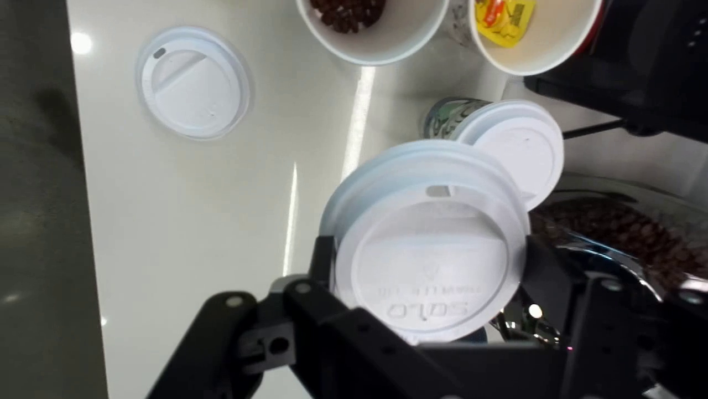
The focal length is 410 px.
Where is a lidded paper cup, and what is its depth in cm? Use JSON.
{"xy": [522, 147], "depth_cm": 29.0}
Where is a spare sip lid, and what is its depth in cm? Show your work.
Position in the image: (193, 86)
Edges: (160, 122), (226, 43)
Span in pixels = sqrt((226 - 160)^2 + (122 - 43)^2) = 103 px
True span ≈ 8.4 cm
Distance = focal length * true span / span in pixels = 410 * 8.4 / 103 = 33.4 cm
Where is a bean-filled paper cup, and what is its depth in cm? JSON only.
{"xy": [400, 32], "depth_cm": 27.1}
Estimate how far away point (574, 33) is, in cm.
27.9
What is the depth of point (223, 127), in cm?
33.9
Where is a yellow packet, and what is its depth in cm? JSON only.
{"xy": [512, 22], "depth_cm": 32.8}
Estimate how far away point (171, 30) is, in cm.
31.9
